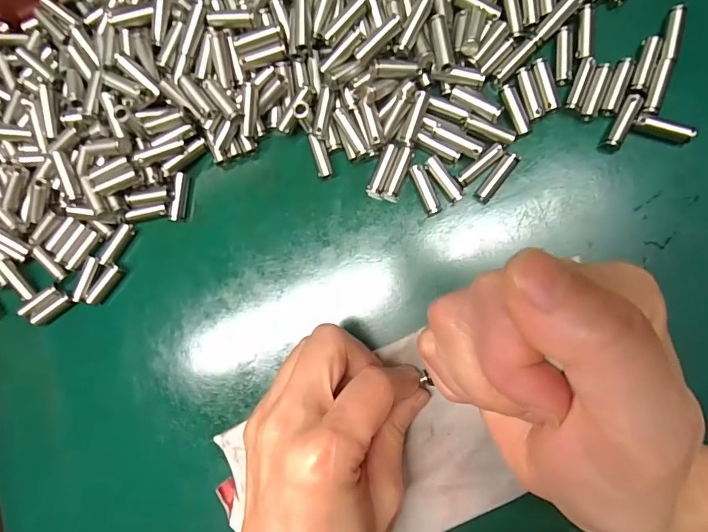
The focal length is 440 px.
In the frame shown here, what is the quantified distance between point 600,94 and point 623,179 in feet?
0.135

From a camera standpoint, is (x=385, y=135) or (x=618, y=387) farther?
(x=385, y=135)

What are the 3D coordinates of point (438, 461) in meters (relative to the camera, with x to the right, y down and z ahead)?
(0.039, 0.089, 0.199)

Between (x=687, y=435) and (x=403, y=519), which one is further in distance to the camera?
(x=403, y=519)

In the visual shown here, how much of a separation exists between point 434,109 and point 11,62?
220mm

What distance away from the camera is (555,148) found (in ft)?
0.674

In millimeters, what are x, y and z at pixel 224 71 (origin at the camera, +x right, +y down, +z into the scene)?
(-63, -94, 211)

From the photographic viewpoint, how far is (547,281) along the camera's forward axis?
0.095 m

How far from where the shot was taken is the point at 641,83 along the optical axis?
19.6 centimetres

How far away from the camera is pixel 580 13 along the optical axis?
0.662ft

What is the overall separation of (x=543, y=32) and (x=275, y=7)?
12.5cm

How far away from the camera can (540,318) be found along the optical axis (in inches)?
3.73

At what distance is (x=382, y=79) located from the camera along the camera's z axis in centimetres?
20.7

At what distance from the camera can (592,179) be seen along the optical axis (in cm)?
20.6

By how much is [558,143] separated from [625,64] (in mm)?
44

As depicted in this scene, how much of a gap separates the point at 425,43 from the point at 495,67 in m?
0.035

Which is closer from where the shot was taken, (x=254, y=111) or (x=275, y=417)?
(x=275, y=417)

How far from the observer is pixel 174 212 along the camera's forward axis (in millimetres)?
226

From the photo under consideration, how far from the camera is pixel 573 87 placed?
20.1cm

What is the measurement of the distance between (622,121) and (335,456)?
0.616ft

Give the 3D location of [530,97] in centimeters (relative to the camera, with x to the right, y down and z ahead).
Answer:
(8.2, -7.9, 20.3)

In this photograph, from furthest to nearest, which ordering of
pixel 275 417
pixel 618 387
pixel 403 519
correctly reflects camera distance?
pixel 403 519 > pixel 275 417 > pixel 618 387

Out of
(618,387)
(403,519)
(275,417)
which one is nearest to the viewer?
(618,387)
